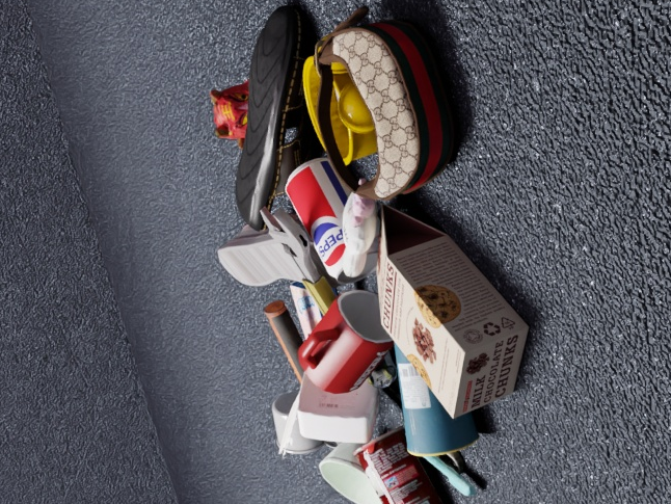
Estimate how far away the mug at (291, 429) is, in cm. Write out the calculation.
Opposite edges: (282, 394), (308, 453)
Physical size: about 10.1 cm
Apparent size = sqrt((308 - 282)^2 + (453 - 394)^2) = 64 px
Focal length: about 950 px
Depth = focal length * physical size / apparent size = 950 * 10.1 / 64 = 149.9 cm
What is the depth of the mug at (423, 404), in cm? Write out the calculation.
Opposite edges: (398, 346), (415, 456)
Physical size: about 11.7 cm
Apparent size = sqrt((415 - 398)^2 + (456 - 346)^2) = 111 px
Depth = focal length * physical size / apparent size = 950 * 11.7 / 111 = 100.1 cm
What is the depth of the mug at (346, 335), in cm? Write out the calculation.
Opposite edges: (376, 294), (307, 379)
Physical size: about 12.6 cm
Apparent size = sqrt((376 - 307)^2 + (379 - 294)^2) = 109 px
Depth = focal length * physical size / apparent size = 950 * 12.6 / 109 = 109.8 cm
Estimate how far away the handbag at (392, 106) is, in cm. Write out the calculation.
Opposite edges: (385, 20), (385, 200)
Physical size: about 16.4 cm
Apparent size = 200 - 20 = 180 px
Depth = focal length * physical size / apparent size = 950 * 16.4 / 180 = 86.6 cm
